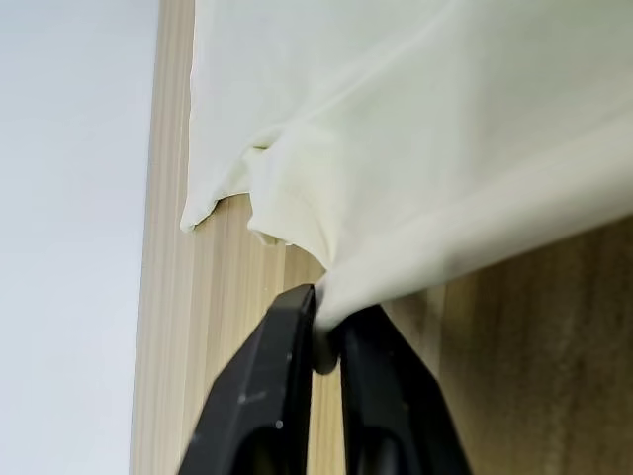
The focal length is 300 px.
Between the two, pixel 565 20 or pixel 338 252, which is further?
pixel 338 252

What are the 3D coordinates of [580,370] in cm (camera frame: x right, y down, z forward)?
(6.3, 2.8, 7.3)

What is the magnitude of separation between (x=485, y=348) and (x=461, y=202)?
0.042m

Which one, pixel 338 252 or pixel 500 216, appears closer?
pixel 500 216

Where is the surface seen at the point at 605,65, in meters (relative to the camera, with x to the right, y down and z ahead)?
(0.063, -0.042, 0.064)

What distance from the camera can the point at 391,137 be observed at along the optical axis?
0.326ft

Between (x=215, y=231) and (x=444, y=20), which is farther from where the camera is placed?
(x=215, y=231)

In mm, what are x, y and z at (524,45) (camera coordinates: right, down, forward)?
(50, -51, 72)

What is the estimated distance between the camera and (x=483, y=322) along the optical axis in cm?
8.6

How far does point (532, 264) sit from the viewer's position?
0.252 feet

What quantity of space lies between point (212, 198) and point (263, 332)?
188 mm

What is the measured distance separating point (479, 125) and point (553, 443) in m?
0.085

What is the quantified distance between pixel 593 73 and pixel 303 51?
0.373ft

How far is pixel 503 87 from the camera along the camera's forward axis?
3.02 inches

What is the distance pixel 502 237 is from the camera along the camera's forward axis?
0.254 ft

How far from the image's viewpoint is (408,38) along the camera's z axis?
96 millimetres

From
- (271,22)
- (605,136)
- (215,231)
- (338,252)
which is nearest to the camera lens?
(605,136)

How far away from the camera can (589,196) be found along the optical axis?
0.218 ft

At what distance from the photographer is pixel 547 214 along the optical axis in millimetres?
71

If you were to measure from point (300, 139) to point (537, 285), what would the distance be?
0.100 metres

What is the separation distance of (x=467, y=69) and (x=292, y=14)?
10.0 cm

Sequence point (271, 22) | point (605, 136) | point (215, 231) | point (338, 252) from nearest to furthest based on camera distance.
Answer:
point (605, 136)
point (338, 252)
point (271, 22)
point (215, 231)

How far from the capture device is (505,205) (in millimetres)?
75
